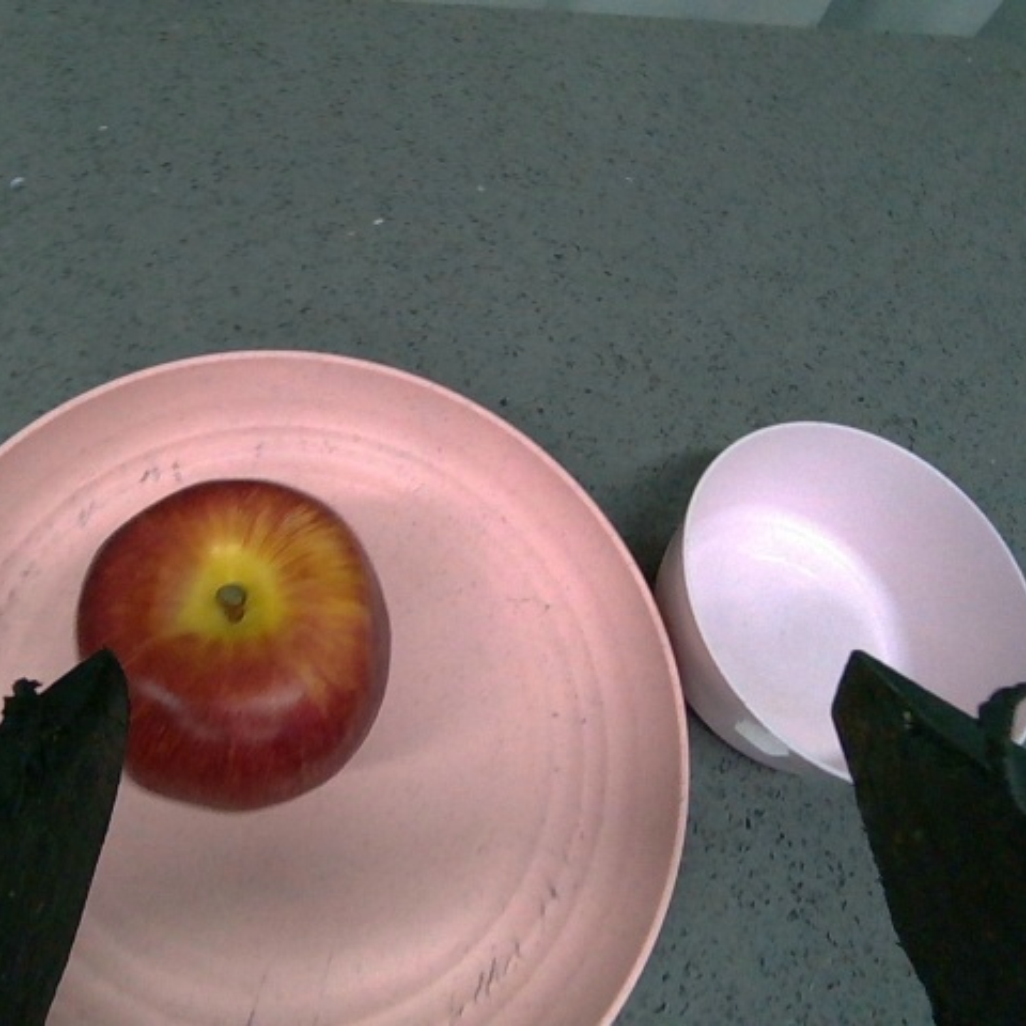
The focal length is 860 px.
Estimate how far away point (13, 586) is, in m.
0.25
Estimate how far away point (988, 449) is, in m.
0.36
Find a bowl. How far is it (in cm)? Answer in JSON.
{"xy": [826, 543], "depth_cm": 31.2}
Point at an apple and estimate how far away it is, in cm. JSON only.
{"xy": [236, 603], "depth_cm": 18.8}
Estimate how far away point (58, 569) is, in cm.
25.3
